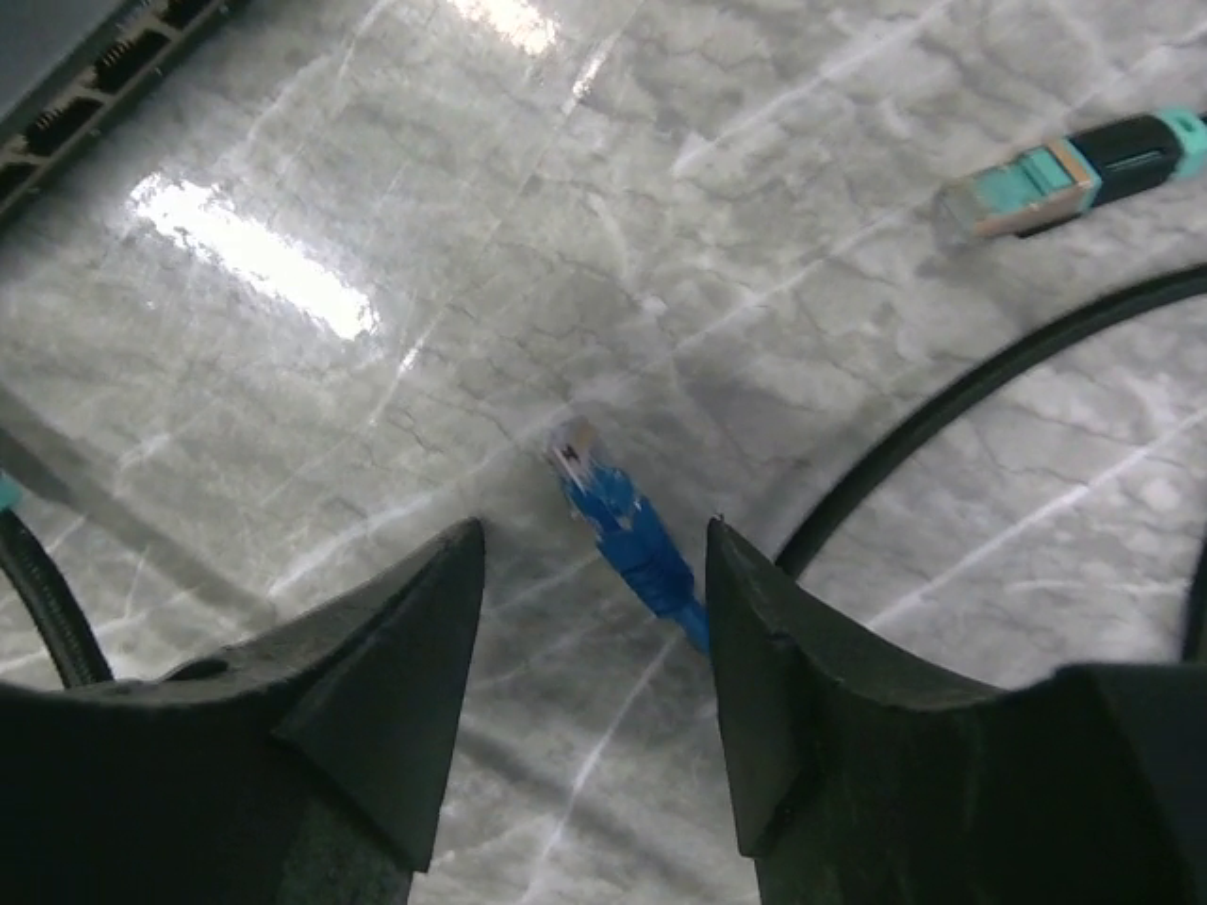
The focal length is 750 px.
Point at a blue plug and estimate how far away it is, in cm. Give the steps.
Position in the image: (634, 542)
Edge pixels: (605, 557), (661, 523)
Span in the image = sqrt((661 - 605)^2 + (557 - 523)^2) = 66 px
Physical span ≈ 1.3 cm
Distance from the camera = focal length * physical span / span in the image = 750 * 1.3 / 66 = 14.8 cm
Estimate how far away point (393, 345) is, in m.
0.138
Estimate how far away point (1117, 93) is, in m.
0.137
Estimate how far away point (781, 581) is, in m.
0.109
